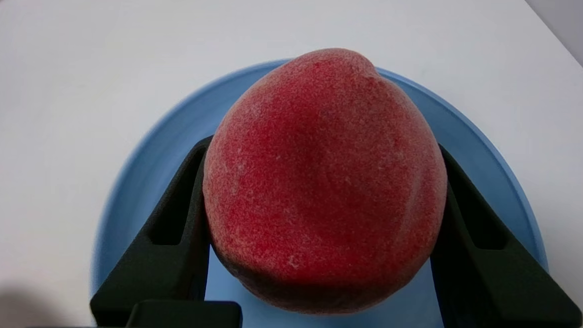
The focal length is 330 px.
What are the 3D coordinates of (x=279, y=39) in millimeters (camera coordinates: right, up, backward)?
(-9, 93, -239)

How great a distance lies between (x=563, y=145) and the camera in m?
0.204

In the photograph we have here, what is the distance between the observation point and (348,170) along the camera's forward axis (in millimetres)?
72

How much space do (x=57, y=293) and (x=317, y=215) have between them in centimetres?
16.9

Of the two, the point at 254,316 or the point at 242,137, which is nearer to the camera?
the point at 242,137

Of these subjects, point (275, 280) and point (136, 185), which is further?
point (136, 185)

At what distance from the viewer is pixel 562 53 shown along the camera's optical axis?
0.773 feet

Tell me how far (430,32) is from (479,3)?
55 millimetres

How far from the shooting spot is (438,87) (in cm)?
22.2

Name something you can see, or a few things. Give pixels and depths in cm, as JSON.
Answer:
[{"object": "light-blue plate", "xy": [147, 178], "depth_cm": 16.9}]

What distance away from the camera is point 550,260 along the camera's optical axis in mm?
176

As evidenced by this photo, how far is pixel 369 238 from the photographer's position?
71mm

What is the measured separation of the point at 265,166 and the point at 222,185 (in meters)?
0.013

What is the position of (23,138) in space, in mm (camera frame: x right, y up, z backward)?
(-173, 16, -204)

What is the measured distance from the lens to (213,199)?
3.15 inches

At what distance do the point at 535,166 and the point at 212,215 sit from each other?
0.674ft

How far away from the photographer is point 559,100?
0.717ft

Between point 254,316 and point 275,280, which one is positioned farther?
point 254,316
